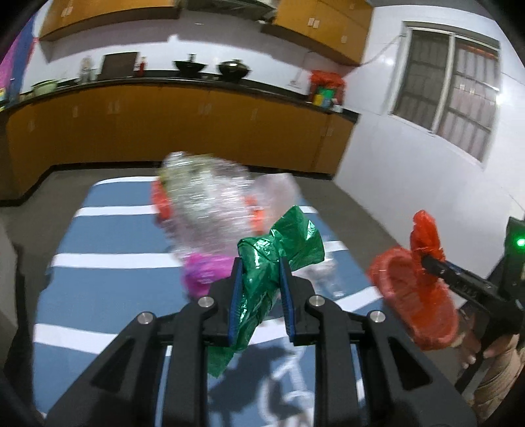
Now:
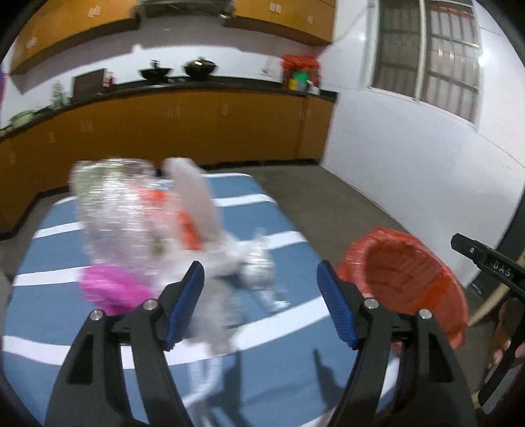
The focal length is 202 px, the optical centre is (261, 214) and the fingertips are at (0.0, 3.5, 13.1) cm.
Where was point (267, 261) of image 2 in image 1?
[333, 261]
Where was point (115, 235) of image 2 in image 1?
[211, 228]
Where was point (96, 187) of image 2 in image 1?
[192, 180]
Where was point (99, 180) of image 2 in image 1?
[194, 174]
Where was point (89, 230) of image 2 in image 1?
[178, 220]
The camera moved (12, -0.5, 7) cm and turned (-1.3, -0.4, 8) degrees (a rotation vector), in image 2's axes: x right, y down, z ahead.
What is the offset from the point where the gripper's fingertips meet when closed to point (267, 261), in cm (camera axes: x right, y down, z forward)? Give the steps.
In image 1: (333, 261)
Lens distortion: too large to triangulate
Estimated depth ≈ 24.5 cm
Right of the camera = (x - centre x) * depth / focal length = (267 - 261) * 24.5 / 202 = 0.7 cm
Down from the camera = (y - centre y) * depth / focal length = (261 - 214) * 24.5 / 202 = 5.7 cm
Offset = (right, down, depth) - fingertips = (0.7, 5.7, 24.5) - (0.0, 3.5, 13.1) = (0.7, 2.2, 11.4) cm
Would closing now pinch that exact spot? no
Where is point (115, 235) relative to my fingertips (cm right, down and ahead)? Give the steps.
In image 1: (211, 228)
Lens distortion: too large to triangulate
Estimated depth ≈ 18.6 cm
Right of the camera ≈ -16.7 cm
Down from the camera ≈ 2.4 cm
Offset = (right, down, depth) - fingertips = (-16.7, 2.4, 18.6) - (0.0, 3.5, 13.1) = (-16.7, -1.1, 5.5) cm
Would closing now pinch that exact spot? no
